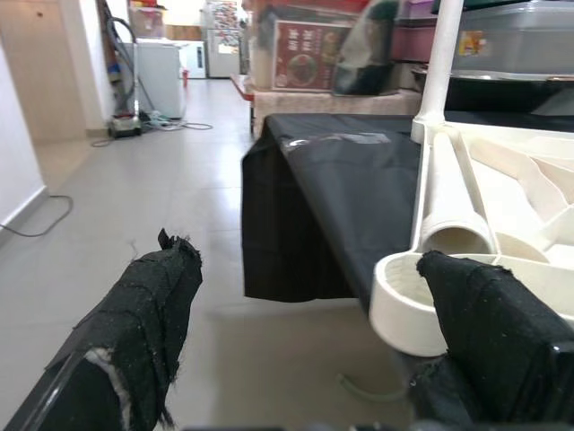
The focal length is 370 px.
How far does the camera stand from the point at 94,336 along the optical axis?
0.061 m

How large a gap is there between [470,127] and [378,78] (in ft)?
1.879

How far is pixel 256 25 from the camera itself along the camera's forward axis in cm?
95.3

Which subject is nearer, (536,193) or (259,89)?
(536,193)

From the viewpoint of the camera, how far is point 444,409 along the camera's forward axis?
3.00 inches

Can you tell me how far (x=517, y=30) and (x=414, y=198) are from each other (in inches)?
22.86

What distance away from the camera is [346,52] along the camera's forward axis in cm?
98.0

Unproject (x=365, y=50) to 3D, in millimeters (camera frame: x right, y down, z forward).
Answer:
(201, -447, 991)

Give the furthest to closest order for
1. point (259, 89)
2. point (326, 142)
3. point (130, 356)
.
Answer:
1. point (259, 89)
2. point (326, 142)
3. point (130, 356)

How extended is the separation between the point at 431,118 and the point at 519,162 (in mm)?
179

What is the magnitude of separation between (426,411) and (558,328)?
0.109ft

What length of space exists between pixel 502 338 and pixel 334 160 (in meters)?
0.413

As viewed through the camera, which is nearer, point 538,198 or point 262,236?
point 538,198

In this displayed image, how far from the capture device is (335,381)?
893 millimetres

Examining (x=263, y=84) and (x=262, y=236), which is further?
(x=263, y=84)

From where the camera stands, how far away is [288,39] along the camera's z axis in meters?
0.954

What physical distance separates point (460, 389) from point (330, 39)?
1.022 m

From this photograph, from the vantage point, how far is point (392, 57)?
1.053 m

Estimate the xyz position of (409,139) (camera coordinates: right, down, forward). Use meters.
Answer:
(0.187, -0.120, 0.580)

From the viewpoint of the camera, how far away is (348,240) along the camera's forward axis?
298 millimetres

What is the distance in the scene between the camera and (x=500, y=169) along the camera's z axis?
1.422 ft

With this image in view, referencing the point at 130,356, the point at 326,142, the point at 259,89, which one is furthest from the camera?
the point at 259,89

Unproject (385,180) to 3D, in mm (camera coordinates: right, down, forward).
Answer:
(106, -40, 415)
